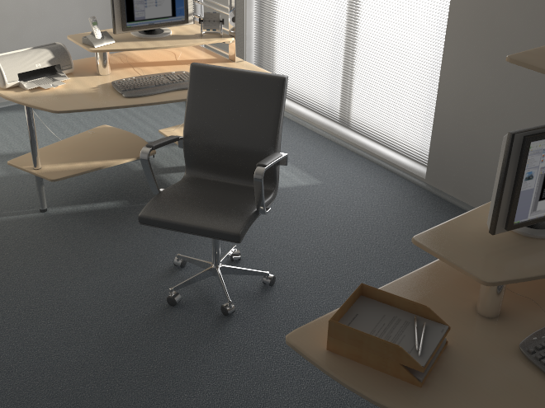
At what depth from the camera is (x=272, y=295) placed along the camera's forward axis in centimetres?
368

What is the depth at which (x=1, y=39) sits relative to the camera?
553 cm

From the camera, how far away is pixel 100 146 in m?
4.50

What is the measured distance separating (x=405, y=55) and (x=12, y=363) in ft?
9.61

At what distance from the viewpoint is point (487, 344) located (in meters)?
2.26

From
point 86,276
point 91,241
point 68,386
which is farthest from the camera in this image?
point 91,241

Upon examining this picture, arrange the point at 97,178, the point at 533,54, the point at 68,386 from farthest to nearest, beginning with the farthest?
the point at 97,178, the point at 68,386, the point at 533,54

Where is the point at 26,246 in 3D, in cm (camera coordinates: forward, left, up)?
(403, 133, -23)

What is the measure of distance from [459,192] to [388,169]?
1.94ft

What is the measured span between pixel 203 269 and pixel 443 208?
158 centimetres

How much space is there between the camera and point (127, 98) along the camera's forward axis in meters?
3.98

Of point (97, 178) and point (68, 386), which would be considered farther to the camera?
point (97, 178)

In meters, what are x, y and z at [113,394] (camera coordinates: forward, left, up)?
(3.07, 0.65, -0.79)

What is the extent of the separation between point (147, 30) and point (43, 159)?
1.00 metres

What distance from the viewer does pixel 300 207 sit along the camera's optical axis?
14.7ft

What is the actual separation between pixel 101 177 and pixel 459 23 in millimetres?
2410

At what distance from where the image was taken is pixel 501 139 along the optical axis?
4.15m

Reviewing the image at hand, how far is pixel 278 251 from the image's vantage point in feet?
13.2

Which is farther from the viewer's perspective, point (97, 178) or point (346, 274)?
point (97, 178)

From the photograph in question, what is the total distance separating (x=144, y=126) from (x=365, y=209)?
193cm

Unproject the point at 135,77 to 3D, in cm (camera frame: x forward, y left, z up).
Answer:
(422, 78, 73)

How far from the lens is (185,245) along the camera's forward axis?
407 cm

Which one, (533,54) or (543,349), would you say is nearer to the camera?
(543,349)
